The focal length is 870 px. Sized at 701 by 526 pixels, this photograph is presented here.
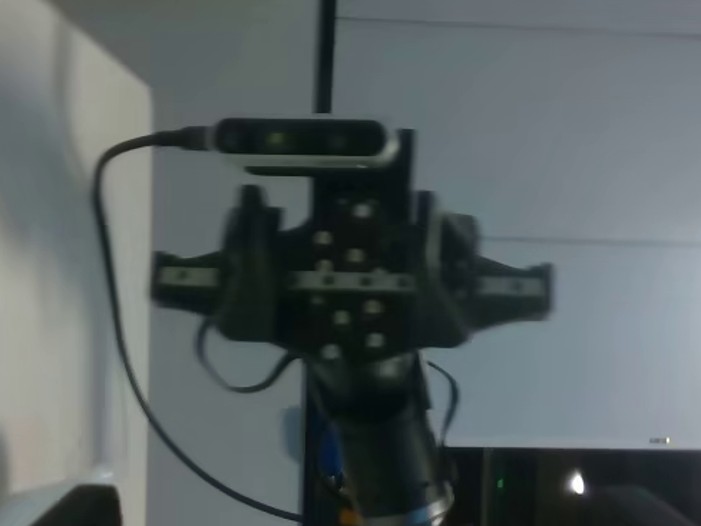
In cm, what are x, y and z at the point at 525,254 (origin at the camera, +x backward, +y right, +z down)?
(-133.5, 26.7, -1.3)

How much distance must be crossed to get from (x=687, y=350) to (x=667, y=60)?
1.473 feet

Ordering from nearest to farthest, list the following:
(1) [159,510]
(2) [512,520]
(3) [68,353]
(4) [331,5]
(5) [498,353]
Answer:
1. (3) [68,353]
2. (1) [159,510]
3. (4) [331,5]
4. (5) [498,353]
5. (2) [512,520]

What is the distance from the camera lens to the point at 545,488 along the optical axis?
4.049 meters

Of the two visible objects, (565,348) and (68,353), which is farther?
(565,348)

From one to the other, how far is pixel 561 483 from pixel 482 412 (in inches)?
114.60

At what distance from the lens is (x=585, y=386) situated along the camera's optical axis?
1.382 m

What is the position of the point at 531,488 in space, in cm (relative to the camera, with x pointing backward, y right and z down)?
(-404.3, 84.3, 105.1)

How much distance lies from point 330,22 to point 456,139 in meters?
0.248

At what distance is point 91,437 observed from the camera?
612 mm

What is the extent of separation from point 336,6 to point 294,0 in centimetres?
8.3

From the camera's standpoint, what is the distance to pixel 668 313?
138.0 cm

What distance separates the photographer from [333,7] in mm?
1226

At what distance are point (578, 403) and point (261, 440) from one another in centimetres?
54.3

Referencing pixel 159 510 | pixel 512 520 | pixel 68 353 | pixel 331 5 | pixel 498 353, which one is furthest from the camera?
pixel 512 520

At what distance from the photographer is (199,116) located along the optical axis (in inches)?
46.13

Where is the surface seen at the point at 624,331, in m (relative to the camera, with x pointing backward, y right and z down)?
(-1.375, 0.431, 0.109)

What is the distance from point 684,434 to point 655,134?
485 millimetres

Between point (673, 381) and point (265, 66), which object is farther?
point (673, 381)

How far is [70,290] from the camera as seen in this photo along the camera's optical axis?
1.854 ft

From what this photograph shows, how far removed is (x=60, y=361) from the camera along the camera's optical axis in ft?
1.755

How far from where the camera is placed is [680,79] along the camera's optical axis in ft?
4.349

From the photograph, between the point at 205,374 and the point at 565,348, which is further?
the point at 565,348
